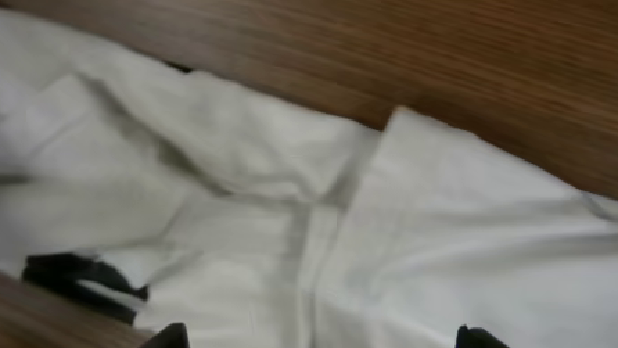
Estimate the distance between the camera and the spot at [230, 283]. (Unit: centimetres)
Answer: 25.6 centimeters.
which one is more distant the spot at [560, 294] or the spot at [194, 248]
Answer: The spot at [194, 248].
Estimate how far from the lens the spot at [89, 192] is. (Unit: centimetres)
Answer: 24.8 centimeters.
how far between the spot at [548, 304] and the spot at [560, 294]
(Unit: centimetres)
Answer: 0.7 centimeters.
